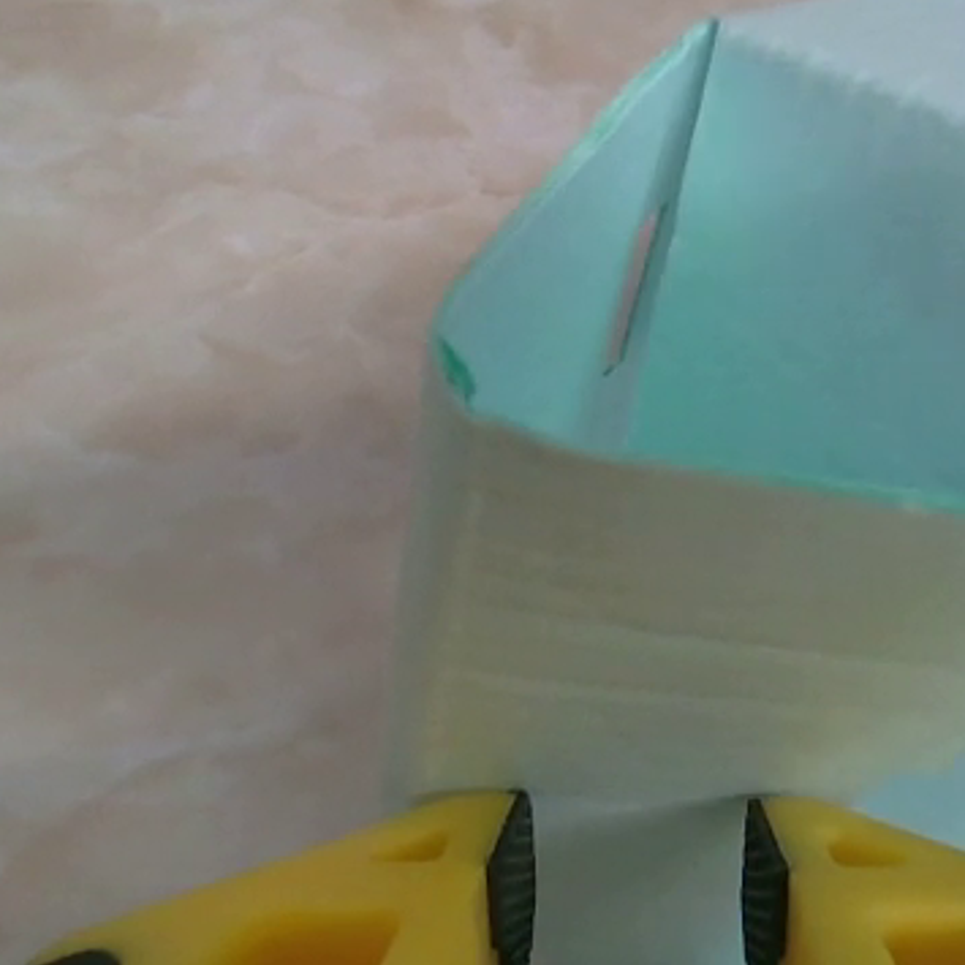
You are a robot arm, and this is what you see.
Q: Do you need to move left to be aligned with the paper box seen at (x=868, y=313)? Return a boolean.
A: False
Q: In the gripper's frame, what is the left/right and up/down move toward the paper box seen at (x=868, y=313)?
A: Right 0.017 m / up 0.046 m
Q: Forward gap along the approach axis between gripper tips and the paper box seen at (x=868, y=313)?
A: Roughly 0.010 m
